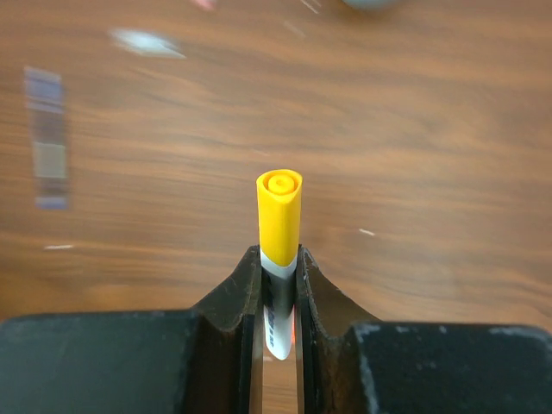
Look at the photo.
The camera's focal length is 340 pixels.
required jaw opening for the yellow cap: 12 millimeters.
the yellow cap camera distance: 95 millimeters.
